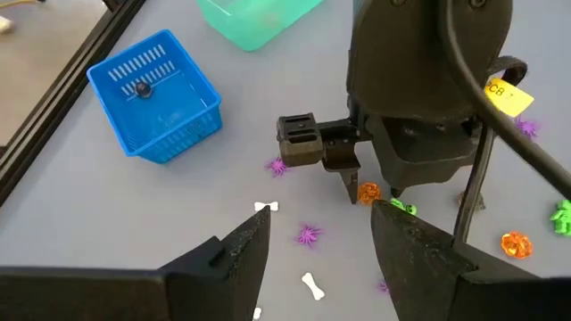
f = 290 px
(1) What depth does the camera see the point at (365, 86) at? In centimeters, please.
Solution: Its depth is about 12.8 cm.
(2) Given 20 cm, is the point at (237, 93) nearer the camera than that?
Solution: Nope
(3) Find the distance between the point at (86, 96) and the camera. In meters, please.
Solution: Roughly 0.408 m from the viewpoint.
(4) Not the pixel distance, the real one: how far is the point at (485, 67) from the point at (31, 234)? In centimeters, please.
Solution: Best guess: 44.1 cm.
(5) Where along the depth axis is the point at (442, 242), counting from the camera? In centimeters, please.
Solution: Looks like 6.9 cm.
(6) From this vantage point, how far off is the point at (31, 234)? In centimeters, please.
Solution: Somewhere near 32.4 cm.
